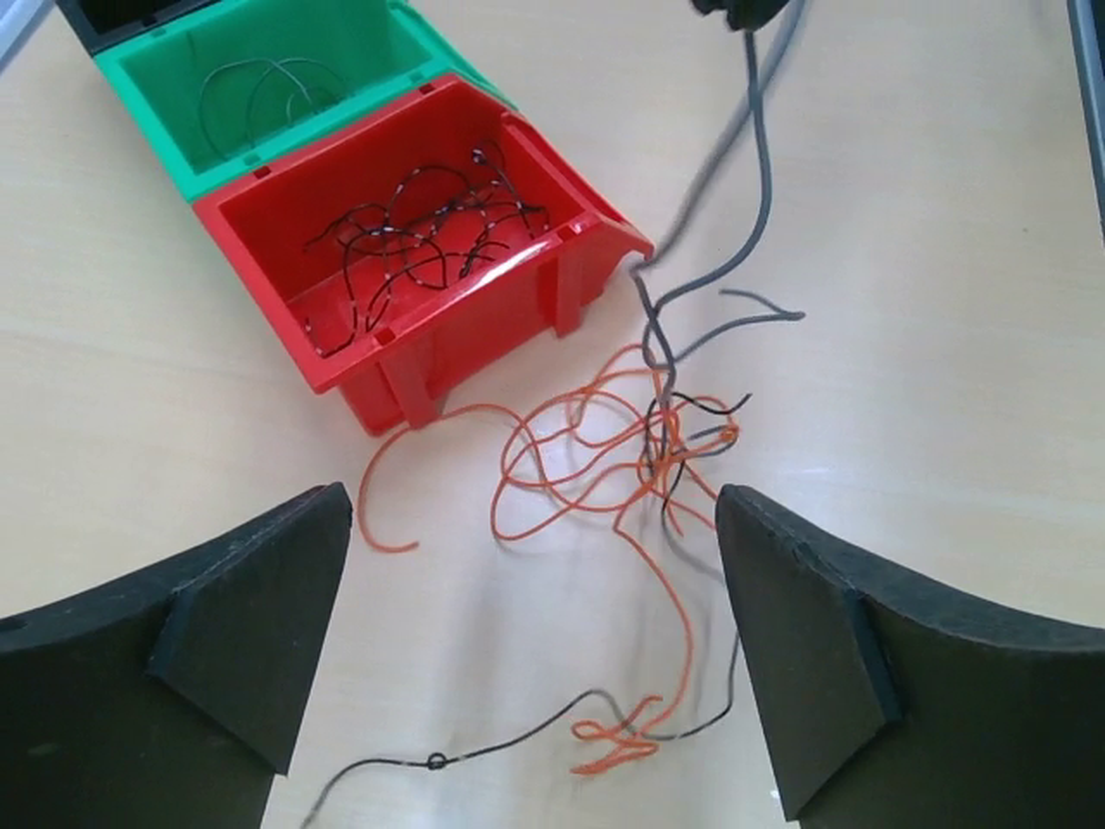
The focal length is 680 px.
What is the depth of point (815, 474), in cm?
32.6
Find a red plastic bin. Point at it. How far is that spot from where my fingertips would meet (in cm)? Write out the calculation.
Where the fingertips would meet: pixel (531, 497), depth ~ 14.9 cm
Red plastic bin: pixel (416, 337), depth ~ 27.8 cm
Forward = object depth - fingertip depth = 27.8 - 14.9 = 12.9 cm
Right of the fingertips ~ -5.2 cm
Down from the fingertips ~ -5.2 cm
Straight-line distance = sqrt(forward**2 + right**2 + down**2) = sqrt(12.9**2 + (-5.2)**2 + (-5.2)**2) = 14.8 cm
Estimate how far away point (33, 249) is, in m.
0.385
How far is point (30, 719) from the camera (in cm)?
6.1
